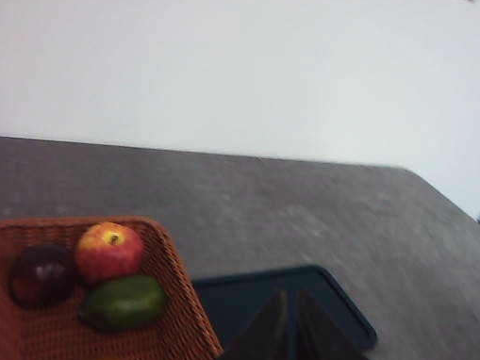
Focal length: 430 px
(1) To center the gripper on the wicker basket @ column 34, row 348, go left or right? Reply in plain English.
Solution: Relative to the gripper, the wicker basket is on the left.
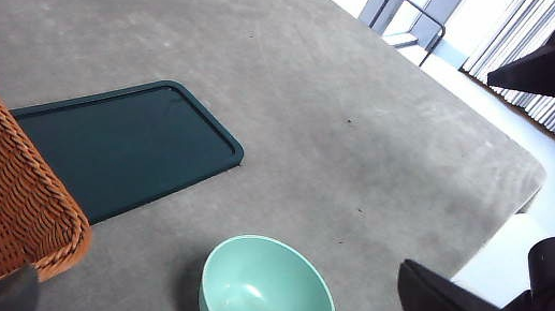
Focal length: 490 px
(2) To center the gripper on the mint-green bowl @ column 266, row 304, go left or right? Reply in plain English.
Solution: Relative to the gripper, the mint-green bowl is on the right.
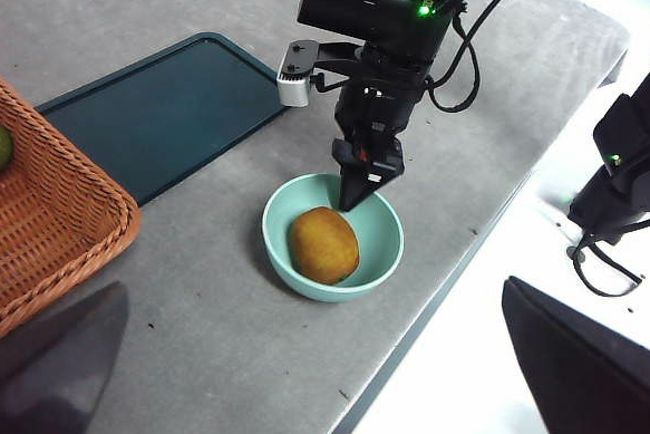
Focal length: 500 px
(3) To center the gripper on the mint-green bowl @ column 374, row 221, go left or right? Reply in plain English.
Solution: Relative to the gripper, the mint-green bowl is on the right.
